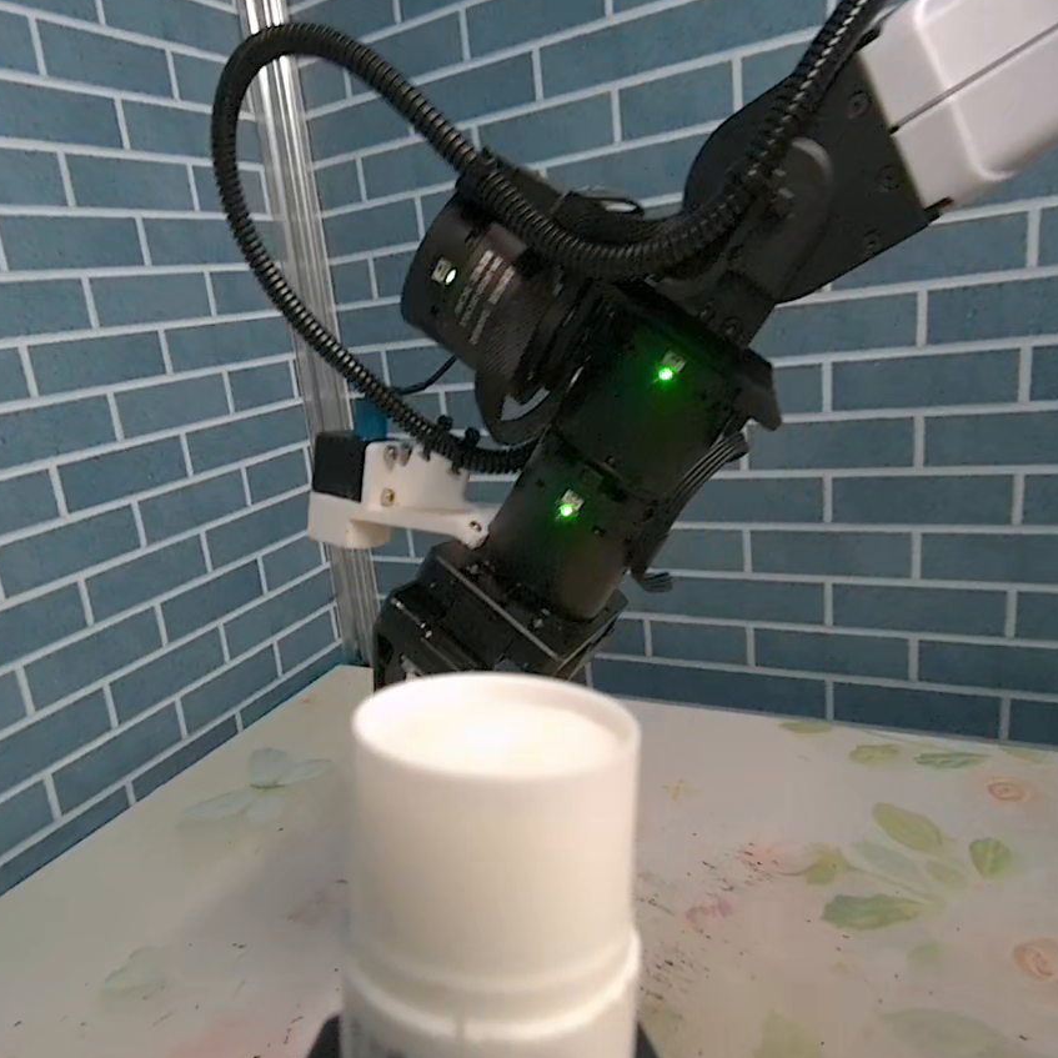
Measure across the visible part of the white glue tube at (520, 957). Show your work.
True size ~ 2.3 cm
Opposite edges: (345, 957), (640, 957)
Apparent size = 640 - 345 = 295 px
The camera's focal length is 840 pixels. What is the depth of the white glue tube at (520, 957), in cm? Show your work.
Depth = focal length * true size / apparent size = 840 * 2.3 / 295 = 6.5 cm
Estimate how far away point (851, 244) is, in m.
0.26
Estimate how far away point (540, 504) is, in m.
0.32
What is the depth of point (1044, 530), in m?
0.59
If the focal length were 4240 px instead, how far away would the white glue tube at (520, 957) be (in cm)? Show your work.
Depth = focal length * true size / apparent size = 4240 * 2.3 / 295 = 33.1 cm
